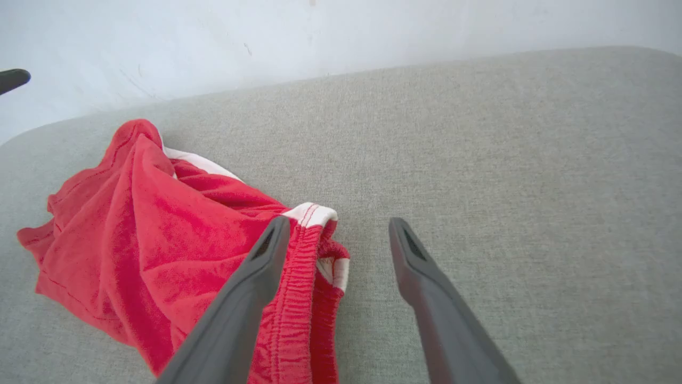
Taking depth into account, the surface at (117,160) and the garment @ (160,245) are 181 millimetres apart.
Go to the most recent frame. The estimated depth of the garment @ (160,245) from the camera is 176 millimetres.
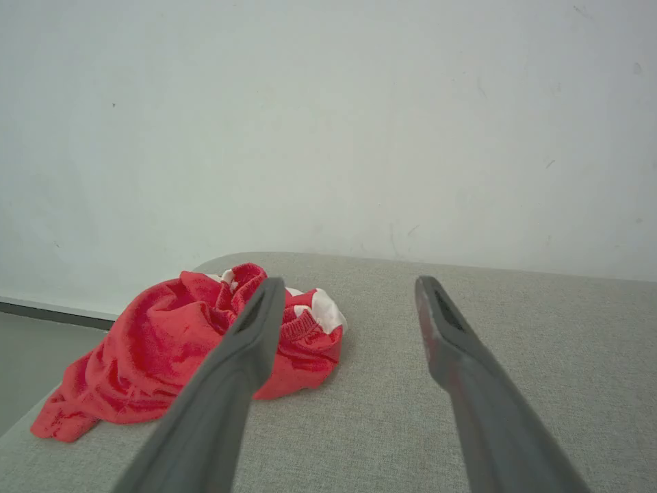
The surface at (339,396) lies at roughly 266 millimetres from the camera.
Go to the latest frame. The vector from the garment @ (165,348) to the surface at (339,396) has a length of 153 millimetres.
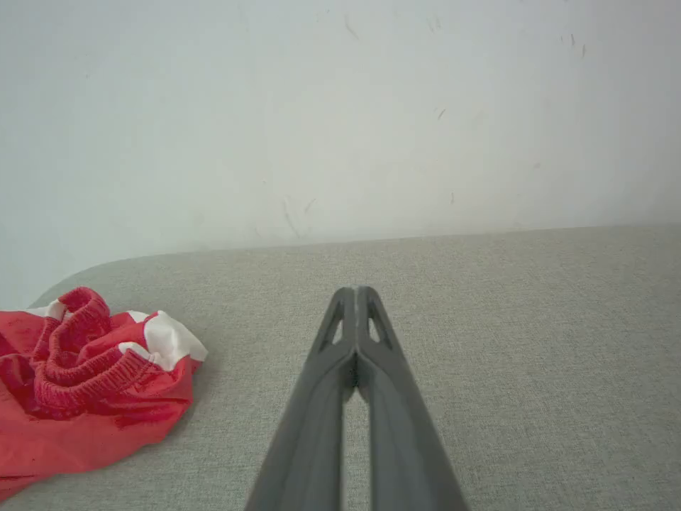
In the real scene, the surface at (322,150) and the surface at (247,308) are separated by 278 millimetres, point to point.
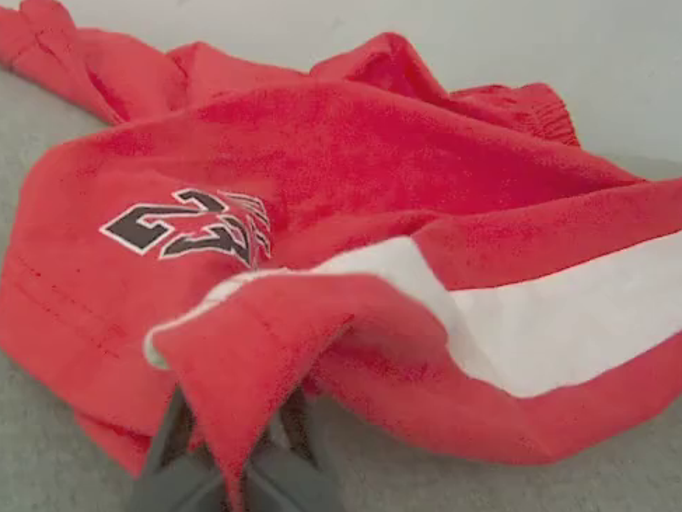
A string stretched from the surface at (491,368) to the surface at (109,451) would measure 113 millimetres.
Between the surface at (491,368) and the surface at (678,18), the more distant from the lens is the surface at (678,18).
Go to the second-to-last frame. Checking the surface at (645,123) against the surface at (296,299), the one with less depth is the surface at (296,299).
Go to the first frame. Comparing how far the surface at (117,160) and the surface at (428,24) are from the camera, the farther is the surface at (428,24).
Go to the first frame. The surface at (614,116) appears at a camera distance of 205 millimetres.
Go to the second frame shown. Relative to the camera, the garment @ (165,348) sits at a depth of 294 millimetres.
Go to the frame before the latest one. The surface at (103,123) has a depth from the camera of 513 millimetres.
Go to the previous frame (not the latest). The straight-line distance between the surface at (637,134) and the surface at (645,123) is 17 millimetres.
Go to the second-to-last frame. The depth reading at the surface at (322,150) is 519 millimetres.
